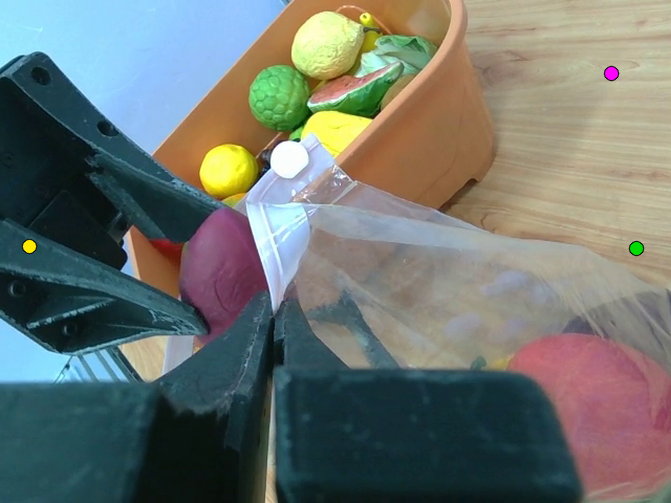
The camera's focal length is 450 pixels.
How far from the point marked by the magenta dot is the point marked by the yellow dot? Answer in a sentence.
The distance is about 50 cm.
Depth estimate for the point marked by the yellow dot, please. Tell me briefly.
15 cm from the camera.
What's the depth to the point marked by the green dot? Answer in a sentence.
It's roughly 37 cm from the lens.
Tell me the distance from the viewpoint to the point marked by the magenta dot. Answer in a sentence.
It's 45 cm away.
